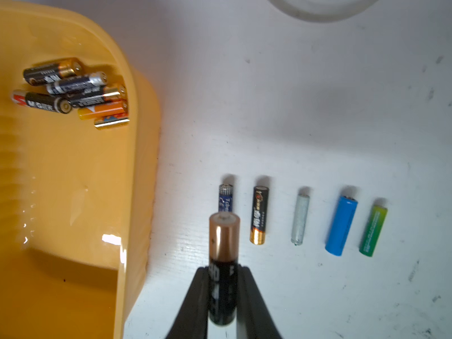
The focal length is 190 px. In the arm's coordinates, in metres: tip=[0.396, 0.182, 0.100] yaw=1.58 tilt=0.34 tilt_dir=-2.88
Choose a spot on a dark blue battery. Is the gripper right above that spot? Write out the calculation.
Dark blue battery: pixel (226, 188)
Where the gripper would land: (220, 276)
Error right in the image ≈ -0.002 m
Error up in the image ≈ 0.024 m
Image right, in the arm's axes = (cos(yaw), sin(yaw)) = (cos(1.58), sin(1.58)) = (-0.009, 1.000)
Image up, in the arm's axes = (-sin(yaw), cos(yaw)) = (-1.000, -0.009)
Move = error right × image right + error up × image up = -0.002 × (-0.009, 1.000) + 0.024 × (-1.000, -0.009) = (-0.024, -0.002) m
Goal = tip + move = (0.396, 0.182) + (-0.024, -0.002) = (0.372, 0.180) m
Length of the move = √((-0.024)² + (-0.002)²) = 0.024 m
Lined up (within 0.02 m)? 0.024 ≥ 0.02, so no
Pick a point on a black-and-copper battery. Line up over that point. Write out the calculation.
Black-and-copper battery: pixel (224, 221)
Where the gripper would land: (220, 276)
Error right in the image ≈ 0.002 m
Error up in the image ≈ 0.031 m
Image right, in the arm's axes = (cos(yaw), sin(yaw)) = (cos(1.58), sin(1.58)) = (-0.009, 1.000)
Image up, in the arm's axes = (-sin(yaw), cos(yaw)) = (-1.000, -0.009)
Move = error right × image right + error up × image up = 0.002 × (-0.009, 1.000) + 0.031 × (-1.000, -0.009) = (-0.031, 0.002) m
Goal = tip + move = (0.396, 0.182) + (-0.031, 0.002) = (0.365, 0.184) m
Length of the move = √((-0.031)² + 0.002²) = 0.031 m
Lined up before the move (within 0.02 m)? 0.031 ≥ 0.02, so no
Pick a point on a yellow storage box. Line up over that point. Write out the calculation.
Yellow storage box: pixel (51, 182)
Where the gripper would land: (220, 276)
Error right in the image ≈ -0.179 m
Error up in the image ≈ 0.024 m
Image right, in the arm's axes = (cos(yaw), sin(yaw)) = (cos(1.58), sin(1.58)) = (-0.009, 1.000)
Image up, in the arm's axes = (-sin(yaw), cos(yaw)) = (-1.000, -0.009)
Move = error right × image right + error up × image up = -0.179 × (-0.009, 1.000) + 0.024 × (-1.000, -0.009) = (-0.022, -0.179) m
Goal = tip + move = (0.396, 0.182) + (-0.022, -0.179) = (0.374, 0.003) m
Length of the move = √((-0.022)² + (-0.179)²) = 0.180 m
Lined up before the move (within 0.02 m)? 0.180 ≥ 0.02, so no
